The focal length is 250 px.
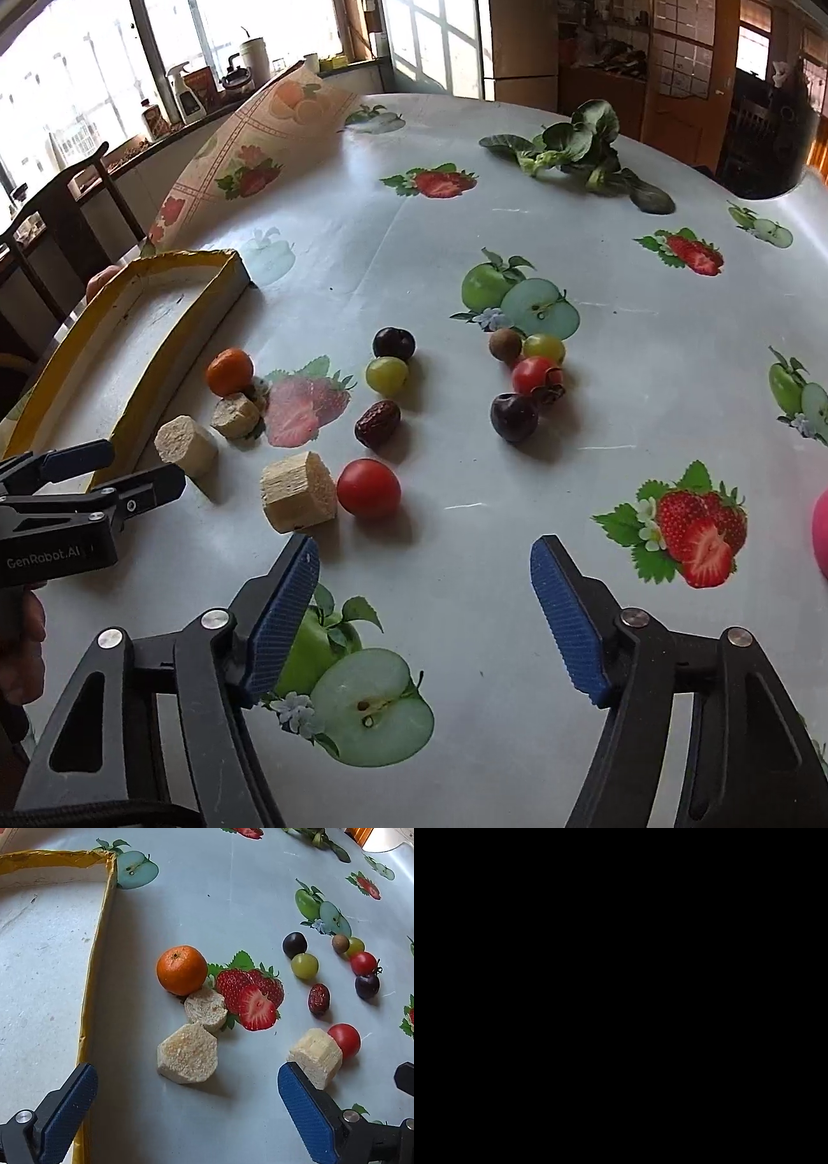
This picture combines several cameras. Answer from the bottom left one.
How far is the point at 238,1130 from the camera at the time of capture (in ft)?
0.467

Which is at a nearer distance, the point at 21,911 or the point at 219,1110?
the point at 219,1110

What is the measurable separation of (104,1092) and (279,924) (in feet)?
0.742

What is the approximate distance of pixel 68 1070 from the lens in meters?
0.134

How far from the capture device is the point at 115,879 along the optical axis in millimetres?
204

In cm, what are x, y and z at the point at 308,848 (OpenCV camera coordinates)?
(17.8, -25.0, 33.9)

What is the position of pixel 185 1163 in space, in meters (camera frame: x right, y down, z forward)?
(-0.011, 0.102, 0.125)

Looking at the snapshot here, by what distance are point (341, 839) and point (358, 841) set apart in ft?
5.608

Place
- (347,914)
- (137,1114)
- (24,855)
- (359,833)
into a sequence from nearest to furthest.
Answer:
(137,1114) < (24,855) < (347,914) < (359,833)

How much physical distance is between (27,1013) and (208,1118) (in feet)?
0.479

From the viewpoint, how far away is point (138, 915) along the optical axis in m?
0.211

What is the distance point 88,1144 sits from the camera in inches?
4.35

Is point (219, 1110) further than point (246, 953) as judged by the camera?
No

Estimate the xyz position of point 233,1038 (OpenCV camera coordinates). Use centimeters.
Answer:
(1.9, 3.1, 17.5)

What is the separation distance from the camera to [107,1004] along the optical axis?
16.5 cm

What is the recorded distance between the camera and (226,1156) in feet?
0.432

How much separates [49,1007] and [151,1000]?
0.076 metres

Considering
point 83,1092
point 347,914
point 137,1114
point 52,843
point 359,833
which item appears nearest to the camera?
point 83,1092

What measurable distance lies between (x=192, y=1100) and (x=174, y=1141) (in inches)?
1.15

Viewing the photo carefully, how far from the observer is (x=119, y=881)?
0.225 meters

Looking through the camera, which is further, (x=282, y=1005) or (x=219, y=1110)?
(x=282, y=1005)

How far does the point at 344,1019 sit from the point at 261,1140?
13.5cm

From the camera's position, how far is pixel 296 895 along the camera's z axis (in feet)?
0.893
